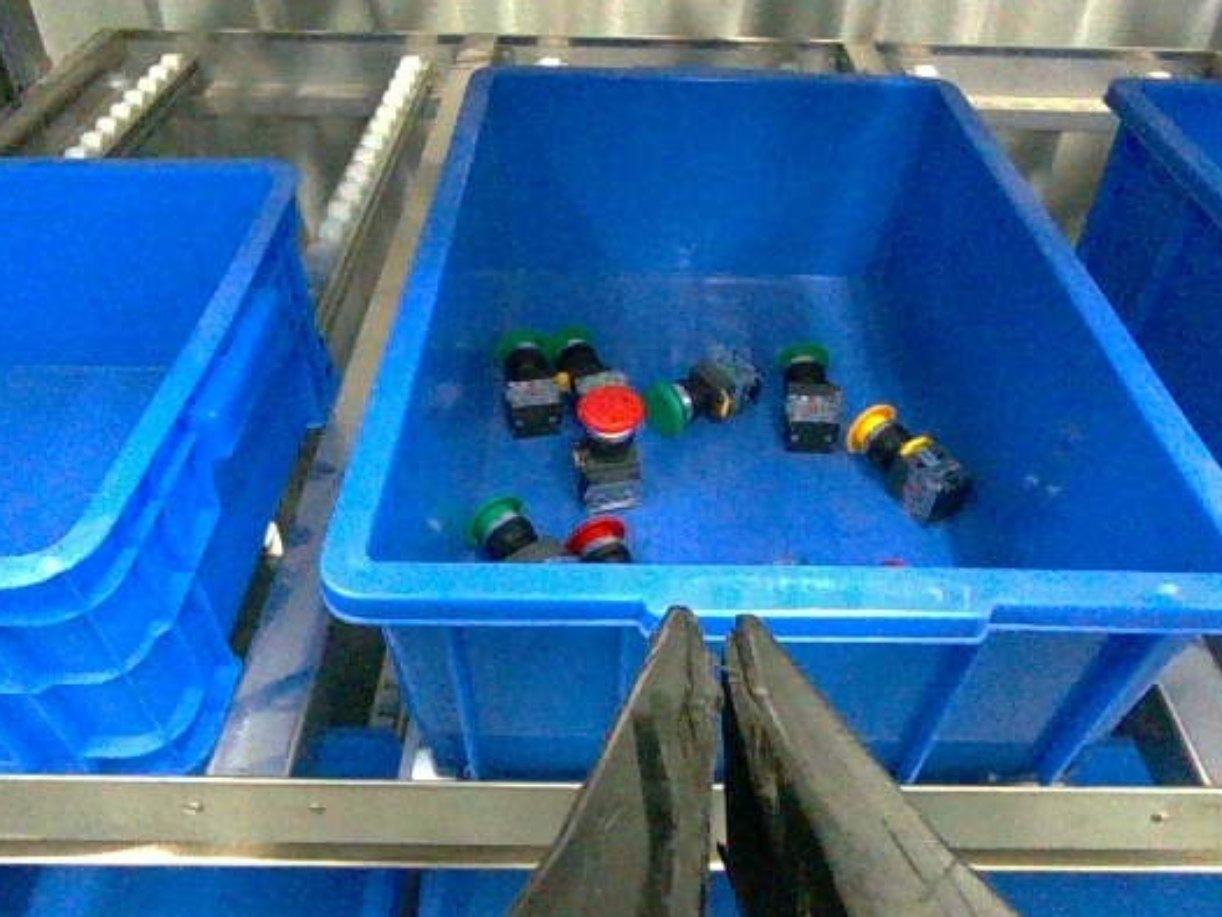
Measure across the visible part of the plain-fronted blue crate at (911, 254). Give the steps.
Physical size ≈ 35.8 cm
Edge pixels: (364, 421), (1186, 425)
Size in the image = √((1186 − 364)² + (425 − 421)²) = 822 px
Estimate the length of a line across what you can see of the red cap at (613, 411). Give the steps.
Physical size ≈ 3.9 cm
Edge pixels: (578, 411), (643, 411)
Size in the image = 643 − 578 = 65 px
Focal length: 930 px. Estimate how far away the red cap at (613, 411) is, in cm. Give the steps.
Distance from the camera = focal length × physical size ÷ size in the image = 930 × 3.9 ÷ 65 = 55.8 cm
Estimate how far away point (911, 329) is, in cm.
69.9
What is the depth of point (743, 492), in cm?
60.0
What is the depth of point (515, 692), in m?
0.393
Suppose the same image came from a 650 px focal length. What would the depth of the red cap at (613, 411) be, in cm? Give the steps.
Distance from the camera = focal length × physical size ÷ size in the image = 650 × 3.9 ÷ 65 = 39.0 cm
